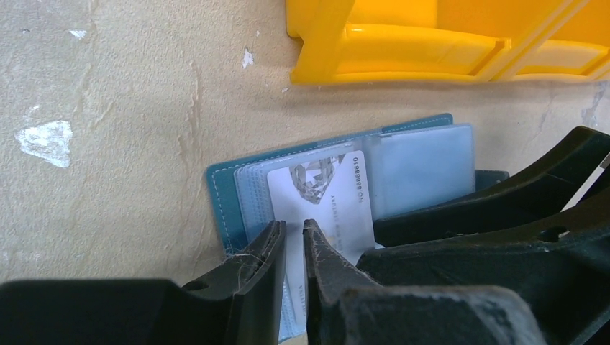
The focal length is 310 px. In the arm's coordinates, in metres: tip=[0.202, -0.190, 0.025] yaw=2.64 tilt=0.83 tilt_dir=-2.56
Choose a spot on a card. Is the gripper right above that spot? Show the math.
Card: at (319, 188)
Going straight down, the gripper lands at: (280, 219)
Gap right in the image ≈ 0.016 m
Gap up in the image ≈ 0.017 m
Image right, in the arm's axes = (cos(yaw), sin(yaw)) = (cos(2.64), sin(2.64)) = (-0.877, 0.481)
Image up, in the arm's axes = (-sin(yaw), cos(yaw)) = (-0.481, -0.877)
Move = gap right * image right + gap up * image up = 0.016 * (-0.877, 0.481) + 0.017 * (-0.481, -0.877) = (-0.022, -0.007) m
Goal = tip + move = (0.202, -0.190) + (-0.022, -0.007) = (0.180, -0.197) m
Distance to move = sqrt((-0.022)^2 + (-0.007)^2) = 0.023 m
Lined up (within 0.02 m)? 0.023 >= 0.02, so no
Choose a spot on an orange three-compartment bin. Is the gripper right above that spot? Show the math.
Orange three-compartment bin: at (467, 41)
Going straight down, the gripper lands at: (280, 219)
Gap right in the image ≈ 0.072 m
Gap up in the image ≈ 0.087 m
Image right, in the arm's axes = (cos(yaw), sin(yaw)) = (cos(2.64), sin(2.64)) = (-0.877, 0.481)
Image up, in the arm's axes = (-sin(yaw), cos(yaw)) = (-0.481, -0.877)
Move = gap right * image right + gap up * image up = 0.072 * (-0.877, 0.481) + 0.087 * (-0.481, -0.877) = (-0.105, -0.042) m
Goal = tip + move = (0.202, -0.190) + (-0.105, -0.042) = (0.097, -0.232) m
Distance to move = sqrt((-0.105)^2 + (-0.042)^2) = 0.113 m
Lined up (within 0.02 m)? 0.113 >= 0.02, so no
